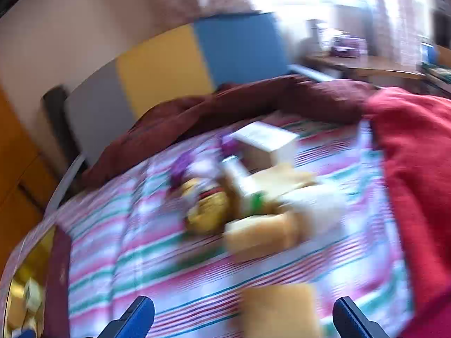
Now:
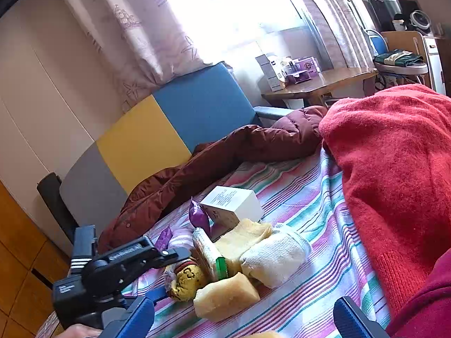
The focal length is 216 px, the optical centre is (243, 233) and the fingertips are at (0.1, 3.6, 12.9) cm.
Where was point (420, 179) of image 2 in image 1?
out of view
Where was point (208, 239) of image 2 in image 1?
[243, 171]
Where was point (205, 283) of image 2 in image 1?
[232, 217]
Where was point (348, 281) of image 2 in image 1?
[380, 254]
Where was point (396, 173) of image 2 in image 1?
[439, 172]
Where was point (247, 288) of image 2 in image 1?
[289, 231]
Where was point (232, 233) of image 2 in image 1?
[269, 172]
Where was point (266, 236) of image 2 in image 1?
[307, 185]
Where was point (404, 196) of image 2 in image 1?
[441, 194]
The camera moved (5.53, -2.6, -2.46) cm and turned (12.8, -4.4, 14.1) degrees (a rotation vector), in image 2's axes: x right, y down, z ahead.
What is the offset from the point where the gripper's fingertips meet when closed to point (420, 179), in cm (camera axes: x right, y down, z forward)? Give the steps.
In image 1: out of view, so can't triangulate
Estimated depth ≈ 17.4 cm
Right of the camera ≈ 19.9 cm
Down from the camera ≈ -6.1 cm
From the fingertips = (right, down, depth) - fingertips = (19.9, -6.1, 17.4) - (0.1, 3.6, 12.9) = (19.8, -9.7, 4.5) cm
Is that point where the fingertips would close? no
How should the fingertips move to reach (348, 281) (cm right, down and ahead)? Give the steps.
In image 1: (380, 254)
Lens distortion: too large to triangulate
Estimated depth ≈ 20.4 cm
Right of the camera ≈ 11.2 cm
Down from the camera ≈ 5.1 cm
From the fingertips = (right, down, depth) - fingertips = (11.2, 5.1, 20.4) - (0.1, 3.6, 12.9) = (11.1, 1.5, 7.5) cm
Is that point where the fingertips would close? no
